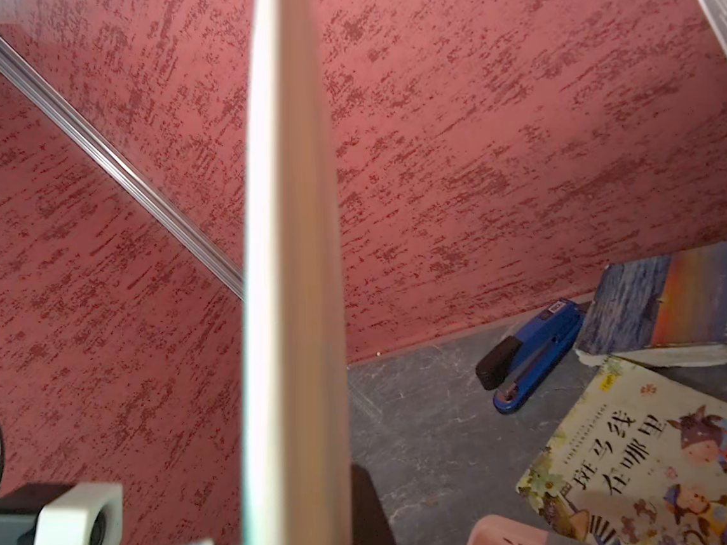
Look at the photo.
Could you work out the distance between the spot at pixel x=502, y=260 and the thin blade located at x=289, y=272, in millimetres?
605

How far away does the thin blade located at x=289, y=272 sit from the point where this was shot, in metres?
0.071

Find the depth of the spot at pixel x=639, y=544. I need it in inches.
14.6

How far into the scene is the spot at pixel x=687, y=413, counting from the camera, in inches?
15.9

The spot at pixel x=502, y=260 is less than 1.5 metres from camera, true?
Yes

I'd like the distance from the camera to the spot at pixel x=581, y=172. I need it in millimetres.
513

